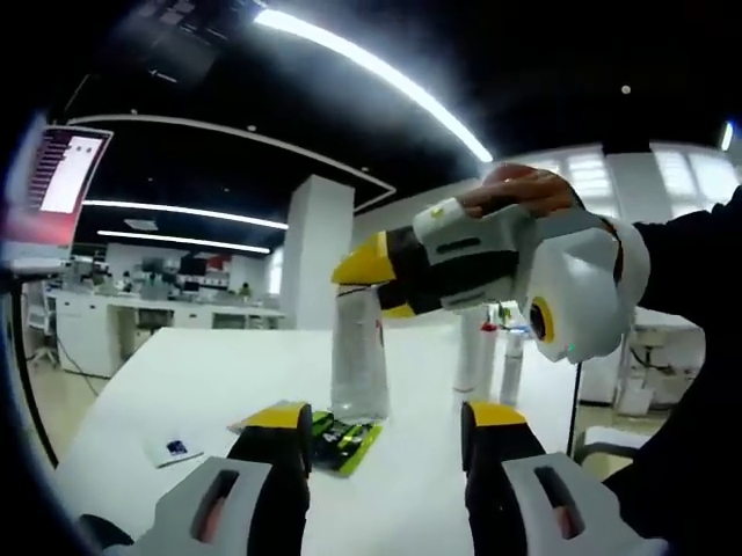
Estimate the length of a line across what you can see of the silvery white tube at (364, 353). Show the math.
Physical span: about 2.9 cm
Edges: (333, 356), (383, 352)
Apparent span = sqrt((383 - 333)^2 + (356 - 352)^2) = 50 px
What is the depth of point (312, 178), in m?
2.89
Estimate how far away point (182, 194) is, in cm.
297.6
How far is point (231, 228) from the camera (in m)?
4.59
